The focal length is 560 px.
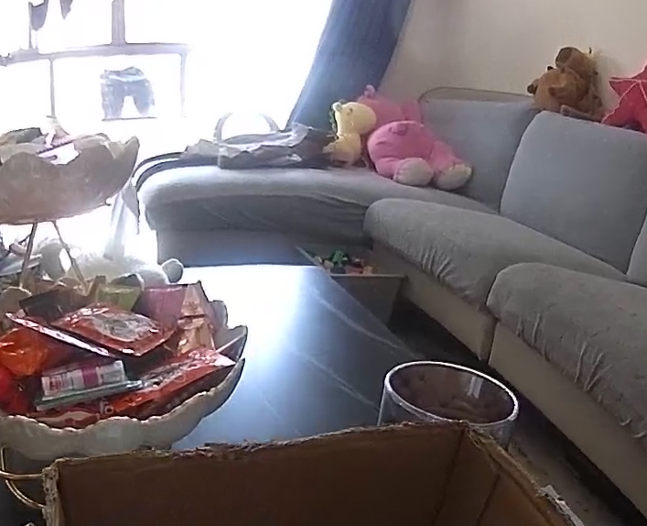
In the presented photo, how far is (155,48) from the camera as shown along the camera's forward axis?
3.80 metres

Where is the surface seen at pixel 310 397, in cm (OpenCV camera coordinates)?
(-1.3, 14.6, 60.7)

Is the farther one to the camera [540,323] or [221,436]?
[540,323]

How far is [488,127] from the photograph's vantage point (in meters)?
2.30

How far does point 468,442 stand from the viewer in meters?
0.30

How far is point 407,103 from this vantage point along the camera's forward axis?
9.099 ft

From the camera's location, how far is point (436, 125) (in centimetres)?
260.3

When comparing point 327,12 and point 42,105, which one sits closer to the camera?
point 327,12

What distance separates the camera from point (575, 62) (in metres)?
1.98

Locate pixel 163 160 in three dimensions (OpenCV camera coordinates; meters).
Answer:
(-0.624, -0.432, 2.216)

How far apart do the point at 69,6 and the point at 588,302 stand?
2862mm

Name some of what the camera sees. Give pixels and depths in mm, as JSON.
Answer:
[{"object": "grey sofa", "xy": [642, 304], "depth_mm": 1153}, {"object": "white shell-shaped bowl", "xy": [93, 432], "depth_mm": 325}, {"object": "open cardboard box", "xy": [240, 524], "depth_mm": 266}]

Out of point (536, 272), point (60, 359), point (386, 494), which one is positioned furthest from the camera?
point (536, 272)

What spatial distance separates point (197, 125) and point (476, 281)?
3178 millimetres

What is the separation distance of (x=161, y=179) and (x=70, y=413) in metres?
1.59

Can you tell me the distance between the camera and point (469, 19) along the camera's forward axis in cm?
264.0

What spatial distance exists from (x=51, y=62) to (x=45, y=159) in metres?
3.88

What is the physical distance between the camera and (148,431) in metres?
0.35
